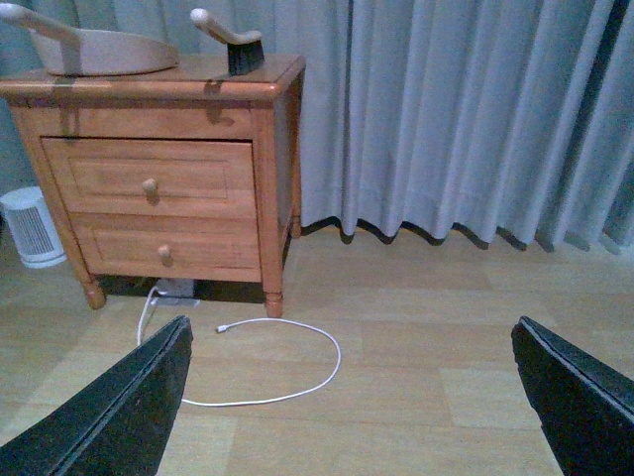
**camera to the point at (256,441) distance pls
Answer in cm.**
64.1

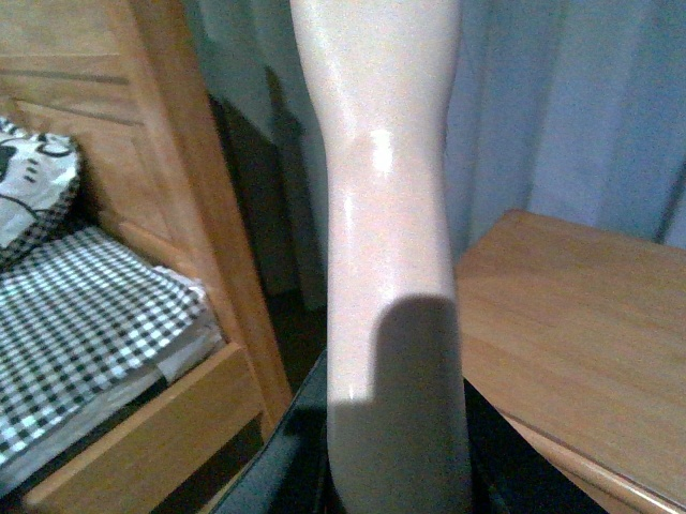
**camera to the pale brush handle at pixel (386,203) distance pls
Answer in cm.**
7.7

